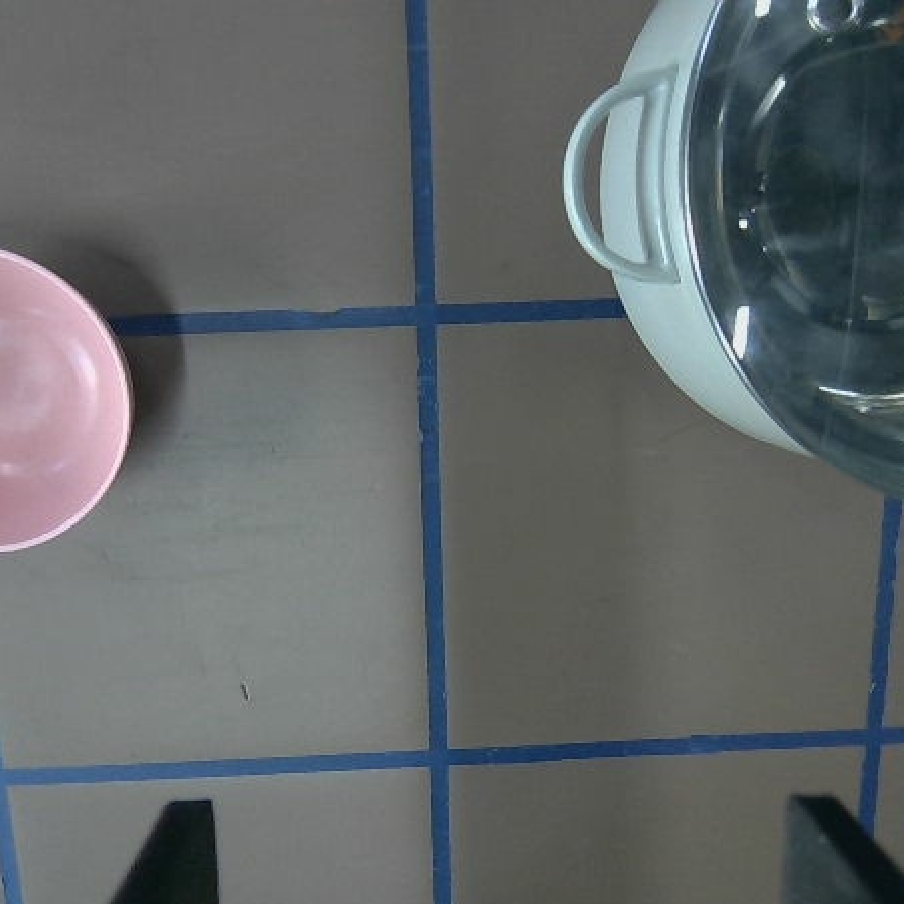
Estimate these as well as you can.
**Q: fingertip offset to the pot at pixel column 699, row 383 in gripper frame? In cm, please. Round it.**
right 10 cm, then up 8 cm, then forward 23 cm

